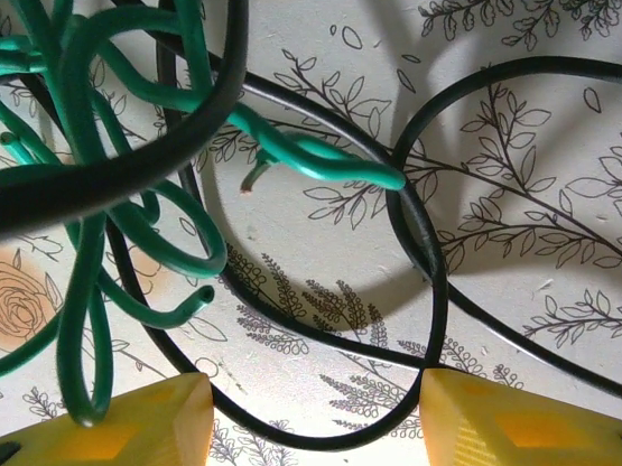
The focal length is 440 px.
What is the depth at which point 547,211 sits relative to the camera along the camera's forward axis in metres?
0.09

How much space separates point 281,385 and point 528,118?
0.280ft

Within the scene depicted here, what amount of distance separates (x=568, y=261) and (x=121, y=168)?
94 mm

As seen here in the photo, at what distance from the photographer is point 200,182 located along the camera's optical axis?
100 mm

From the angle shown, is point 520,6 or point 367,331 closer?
point 520,6

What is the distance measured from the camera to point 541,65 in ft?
0.28

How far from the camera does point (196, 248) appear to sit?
0.10 meters

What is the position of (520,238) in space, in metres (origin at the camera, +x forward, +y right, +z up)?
(0.096, 0.046, -0.001)

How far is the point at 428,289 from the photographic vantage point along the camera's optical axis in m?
0.10

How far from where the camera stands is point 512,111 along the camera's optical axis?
8.9 cm

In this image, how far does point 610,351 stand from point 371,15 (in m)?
0.09

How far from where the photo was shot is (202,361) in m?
0.11

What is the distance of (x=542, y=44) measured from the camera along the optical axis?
0.09m

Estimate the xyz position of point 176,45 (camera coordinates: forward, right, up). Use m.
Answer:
(0.085, -0.026, 0.037)

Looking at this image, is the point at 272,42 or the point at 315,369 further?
the point at 315,369

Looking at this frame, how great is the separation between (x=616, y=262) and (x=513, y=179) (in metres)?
0.03

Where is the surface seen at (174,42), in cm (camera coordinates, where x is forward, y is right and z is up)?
(8.4, -2.7, 3.7)

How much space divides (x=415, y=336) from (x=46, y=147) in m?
0.10

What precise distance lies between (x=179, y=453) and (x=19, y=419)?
0.08 meters

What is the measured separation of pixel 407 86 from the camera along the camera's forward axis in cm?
8.9
